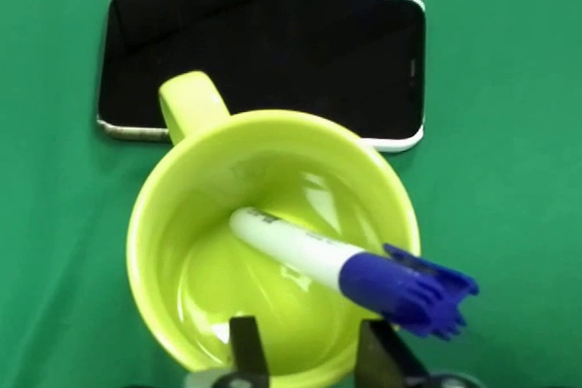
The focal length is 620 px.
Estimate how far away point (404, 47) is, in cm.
28.2
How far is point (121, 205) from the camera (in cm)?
28.4
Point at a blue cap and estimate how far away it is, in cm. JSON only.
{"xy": [379, 289], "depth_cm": 14.8}
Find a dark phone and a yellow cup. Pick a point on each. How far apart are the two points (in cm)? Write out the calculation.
Dark phone: at (315, 53), depth ≈ 28.4 cm
Yellow cup: at (277, 161), depth ≈ 19.7 cm
Offset in the image plane ≈ 7.3 cm
Depth offset = 28.4 − 19.7 = 8.7 cm
Distance = √(offset in the image plane² + depth offset²) = √(7.3² + 8.7²) = 11.4 cm
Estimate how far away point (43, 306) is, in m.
0.28
